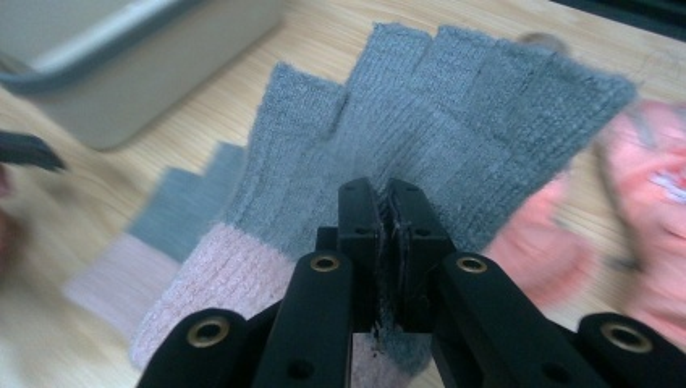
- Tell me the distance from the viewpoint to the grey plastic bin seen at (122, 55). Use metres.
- It's roughly 0.261 metres from the lens.
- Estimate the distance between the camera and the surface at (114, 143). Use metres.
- About 0.300 metres.
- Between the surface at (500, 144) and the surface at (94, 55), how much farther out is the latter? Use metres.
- Close to 0.133 metres.
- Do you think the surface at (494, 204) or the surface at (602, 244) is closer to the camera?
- The surface at (494, 204).
